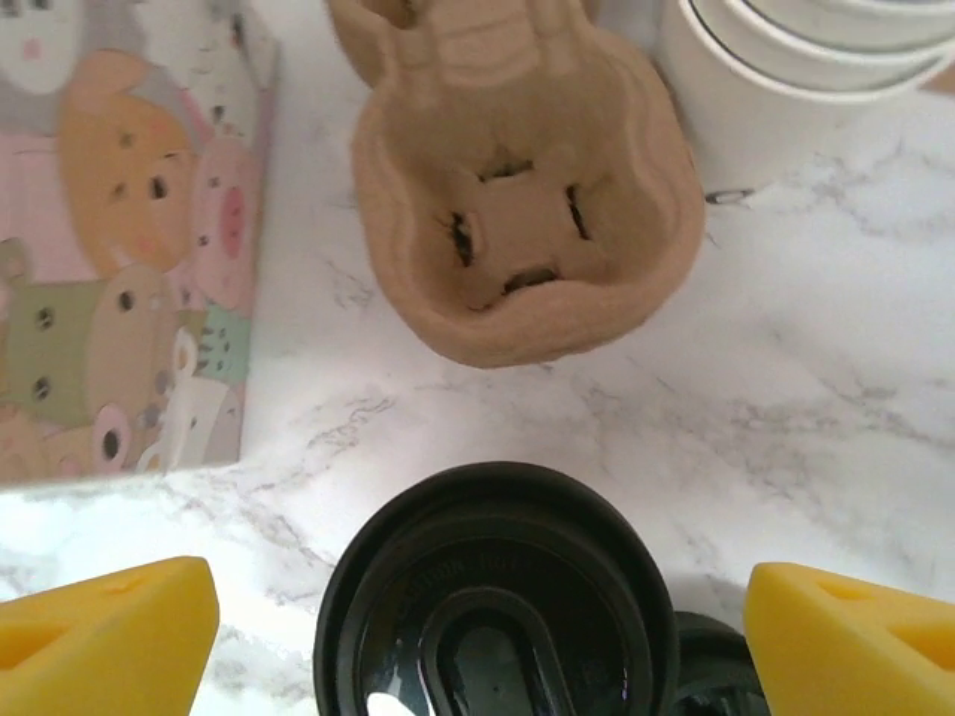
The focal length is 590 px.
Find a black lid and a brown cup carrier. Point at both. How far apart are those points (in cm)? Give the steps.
Black lid: at (499, 592), depth: about 13.0 cm
Brown cup carrier: at (528, 190), depth: about 22.9 cm
Offset in the image plane: about 11.9 cm
Depth offset = 22.9 - 13.0 = 9.9 cm
Straight-line distance = sqrt(offset in the image plane^2 + depth offset^2) = sqrt(11.9^2 + 9.9^2) = 15.5 cm
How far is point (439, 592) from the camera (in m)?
0.13
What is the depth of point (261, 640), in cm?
25.0
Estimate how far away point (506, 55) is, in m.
0.20
